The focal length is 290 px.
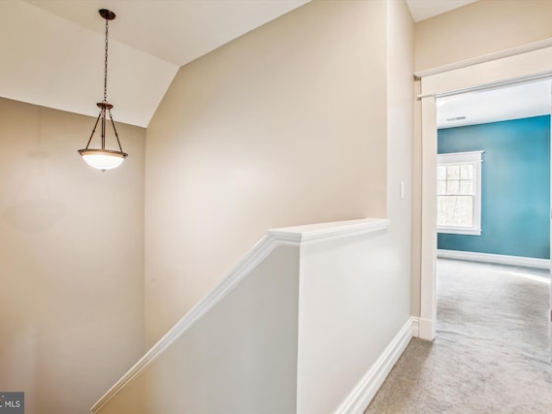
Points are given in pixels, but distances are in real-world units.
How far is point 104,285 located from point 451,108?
587 cm

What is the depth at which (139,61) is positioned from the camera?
322 centimetres

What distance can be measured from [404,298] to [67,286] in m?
3.61

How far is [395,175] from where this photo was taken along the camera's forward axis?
216 cm

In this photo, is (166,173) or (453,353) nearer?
(453,353)

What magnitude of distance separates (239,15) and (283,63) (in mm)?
590

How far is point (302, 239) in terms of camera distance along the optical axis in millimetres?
1059

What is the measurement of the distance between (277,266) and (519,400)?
1809mm

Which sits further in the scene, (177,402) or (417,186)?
(417,186)

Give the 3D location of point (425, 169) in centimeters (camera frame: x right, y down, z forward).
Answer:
(127, -32, 252)

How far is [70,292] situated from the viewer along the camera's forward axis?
3371 millimetres

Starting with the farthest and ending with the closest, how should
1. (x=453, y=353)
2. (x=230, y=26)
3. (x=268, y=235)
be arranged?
(x=230, y=26), (x=453, y=353), (x=268, y=235)

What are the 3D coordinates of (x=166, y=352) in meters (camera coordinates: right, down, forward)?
(-0.60, 0.80, 1.59)

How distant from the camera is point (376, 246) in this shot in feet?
5.96

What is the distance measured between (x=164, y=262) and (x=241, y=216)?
1543 millimetres

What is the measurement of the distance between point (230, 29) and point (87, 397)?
14.9ft

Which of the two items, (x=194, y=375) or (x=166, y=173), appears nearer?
(x=194, y=375)

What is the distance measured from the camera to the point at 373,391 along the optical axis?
1.74 m

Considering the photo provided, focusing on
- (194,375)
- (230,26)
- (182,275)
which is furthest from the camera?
(182,275)

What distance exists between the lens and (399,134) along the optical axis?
2245mm

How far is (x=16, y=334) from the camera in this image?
9.84 ft

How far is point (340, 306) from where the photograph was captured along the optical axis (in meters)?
1.38

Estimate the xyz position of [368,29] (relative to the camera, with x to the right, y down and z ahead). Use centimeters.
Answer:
(65, -127, 210)
